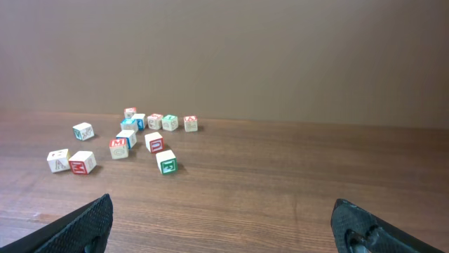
Robot, how far forward along the gripper's pointing direction is the soccer-ball cube at 153,138 from your fingertips? Measure in cm. Answer in JSON. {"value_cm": 35.2}
How far must the end effector move forward until its tips are level with the cat cube at 83,162? Measure in cm. Answer in JSON. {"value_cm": 26.8}
Left or right: which way must the jaws travel to line up with the soccer-ball cube at 153,138? Answer in JSON. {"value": "left"}
You're trying to reach the cat cube at 83,162. Move left or right? Answer in JSON. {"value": "left"}
